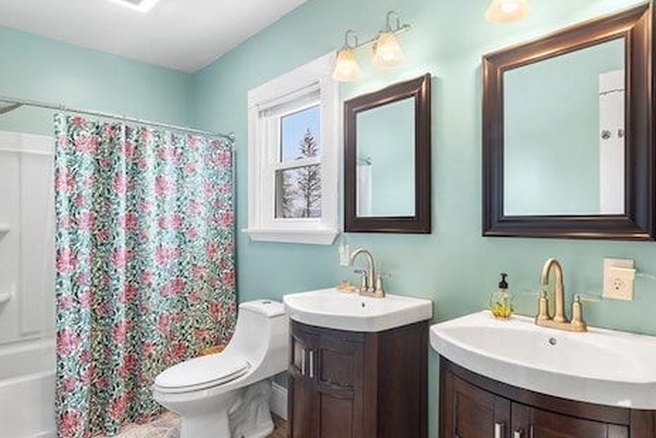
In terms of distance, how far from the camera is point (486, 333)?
1.36 metres

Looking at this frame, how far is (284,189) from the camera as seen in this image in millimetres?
2882

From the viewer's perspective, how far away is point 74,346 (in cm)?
245

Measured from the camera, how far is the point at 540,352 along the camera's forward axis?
1.28 metres

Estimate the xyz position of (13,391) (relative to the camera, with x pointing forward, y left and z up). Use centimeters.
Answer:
(238, 169, -94)

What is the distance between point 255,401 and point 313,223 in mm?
1133

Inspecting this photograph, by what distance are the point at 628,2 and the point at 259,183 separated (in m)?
2.33

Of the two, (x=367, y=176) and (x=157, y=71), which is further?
(x=157, y=71)

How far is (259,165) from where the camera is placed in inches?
118

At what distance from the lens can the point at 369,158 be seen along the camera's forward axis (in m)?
2.12

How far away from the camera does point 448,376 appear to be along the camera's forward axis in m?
1.24

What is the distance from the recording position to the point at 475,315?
1.50 metres

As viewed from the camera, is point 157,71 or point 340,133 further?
point 157,71

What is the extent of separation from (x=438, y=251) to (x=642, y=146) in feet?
2.81

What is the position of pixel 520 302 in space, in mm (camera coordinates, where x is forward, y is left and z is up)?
(1460, -738, -320)

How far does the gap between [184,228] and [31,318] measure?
3.91 feet

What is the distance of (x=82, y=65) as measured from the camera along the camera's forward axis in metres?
3.33

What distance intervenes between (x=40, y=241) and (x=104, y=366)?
1.03m

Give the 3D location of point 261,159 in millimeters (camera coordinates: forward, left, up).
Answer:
(2998, 461, 424)

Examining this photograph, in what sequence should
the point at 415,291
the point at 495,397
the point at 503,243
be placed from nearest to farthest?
1. the point at 495,397
2. the point at 503,243
3. the point at 415,291

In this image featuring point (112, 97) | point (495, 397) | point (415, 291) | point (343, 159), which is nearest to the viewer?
point (495, 397)

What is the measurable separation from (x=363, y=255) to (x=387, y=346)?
0.66m
